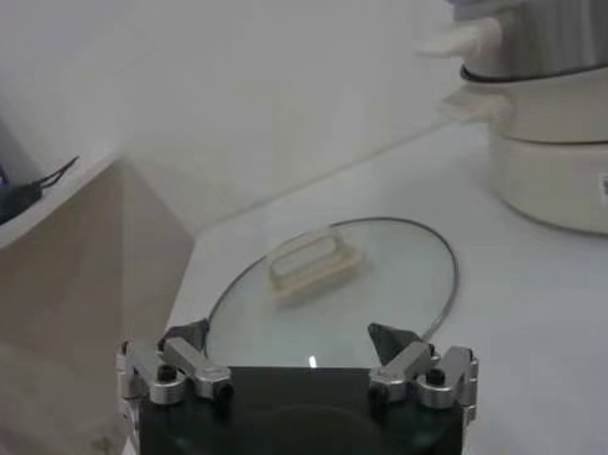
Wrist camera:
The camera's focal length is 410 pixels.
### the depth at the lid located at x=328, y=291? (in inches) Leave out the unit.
17

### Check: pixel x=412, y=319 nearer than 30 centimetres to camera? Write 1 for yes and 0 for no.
0

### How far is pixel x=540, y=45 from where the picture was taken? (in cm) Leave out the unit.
30

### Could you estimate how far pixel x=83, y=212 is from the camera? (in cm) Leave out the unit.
73

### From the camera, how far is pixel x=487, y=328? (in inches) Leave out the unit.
13

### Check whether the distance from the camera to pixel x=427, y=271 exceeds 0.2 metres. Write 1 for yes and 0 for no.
1

